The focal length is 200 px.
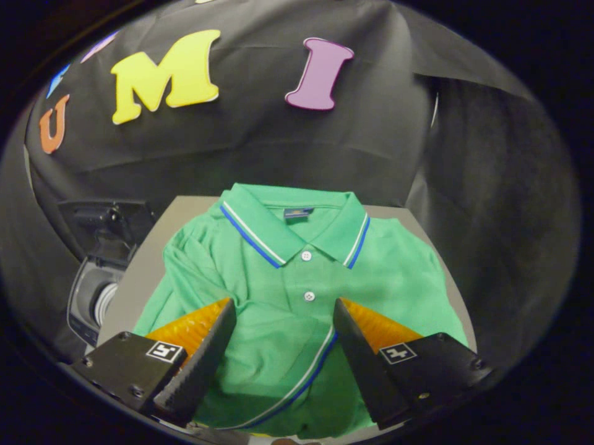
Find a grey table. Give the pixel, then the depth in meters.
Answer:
[177,212], 0.244 meters

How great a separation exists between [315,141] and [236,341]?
0.569 metres

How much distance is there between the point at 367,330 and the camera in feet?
0.301

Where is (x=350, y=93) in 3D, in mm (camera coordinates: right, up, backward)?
(154, 413, -426)

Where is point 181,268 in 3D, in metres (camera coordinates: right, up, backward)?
(-0.100, -0.046, -0.149)

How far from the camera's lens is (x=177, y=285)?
0.441 feet

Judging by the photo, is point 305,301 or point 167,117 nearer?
point 305,301

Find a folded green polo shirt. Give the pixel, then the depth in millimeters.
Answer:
(284,290), 152 millimeters

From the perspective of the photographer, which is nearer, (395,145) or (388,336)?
(388,336)

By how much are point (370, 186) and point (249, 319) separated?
62.5 centimetres

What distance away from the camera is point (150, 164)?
1.620 feet

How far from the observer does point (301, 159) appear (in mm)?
570

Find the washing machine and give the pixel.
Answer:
(94, 296)

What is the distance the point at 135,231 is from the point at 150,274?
242mm

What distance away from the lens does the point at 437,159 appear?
0.443 meters

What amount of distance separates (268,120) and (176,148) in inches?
11.54

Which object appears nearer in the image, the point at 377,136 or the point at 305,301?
the point at 305,301

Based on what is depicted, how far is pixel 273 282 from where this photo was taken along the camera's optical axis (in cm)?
15.7

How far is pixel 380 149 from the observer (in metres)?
0.545

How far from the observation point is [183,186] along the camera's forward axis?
1.905 feet
